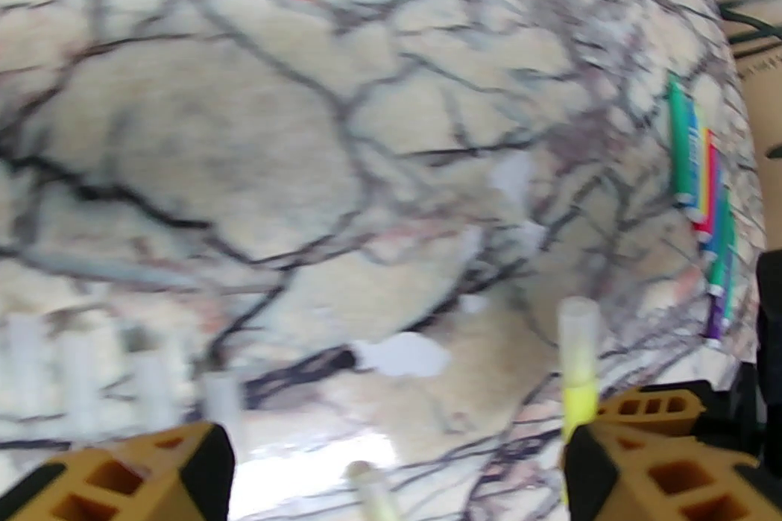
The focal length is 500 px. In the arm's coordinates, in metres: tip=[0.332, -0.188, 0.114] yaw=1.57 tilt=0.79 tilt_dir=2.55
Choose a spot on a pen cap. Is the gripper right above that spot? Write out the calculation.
Pen cap: pixel (579, 315)
Where the gripper would land: (241, 360)
Error right in the picture ≈ 0.104 m
Error up in the picture ≈ 0.017 m
Picture right, in the arm's axes = (cos(yaw), sin(yaw)) = (cos(1.57), sin(1.57)) = (0.001, 1.000)
Picture up, in the arm's axes = (-sin(yaw), cos(yaw)) = (-1.000, 0.001)
Move = error right × picture right + error up × picture up = 0.104 × (0.001, 1.000) + 0.017 × (-1.000, 0.001) = (-0.017, 0.104) m
Target = tip + move = (0.332, -0.188) + (-0.017, 0.104) = (0.315, -0.084) m
Distance to move = √((-0.017)² + 0.104²) = 0.105 m
Lined up (within 0.02 m)? 0.105 ≥ 0.02, so no
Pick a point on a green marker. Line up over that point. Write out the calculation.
Green marker: pixel (675, 95)
Where the gripper would land: (241, 360)
Error right in the picture ≈ 0.356 m
Error up in the picture ≈ 0.188 m
Picture right, in the arm's axes = (cos(yaw), sin(yaw)) = (cos(1.57), sin(1.57)) = (0.001, 1.000)
Picture up, in the arm's axes = (-sin(yaw), cos(yaw)) = (-1.000, 0.001)
Move = error right × picture right + error up × picture up = 0.356 × (0.001, 1.000) + 0.188 × (-1.000, 0.001) = (-0.188, 0.356) m
Target = tip + move = (0.332, -0.188) + (-0.188, 0.356) = (0.144, 0.168) m
Distance to move = √((-0.188)² + 0.356²) = 0.403 m
Lined up to begin with (within 0.02 m)? 0.403 ≥ 0.02, so no
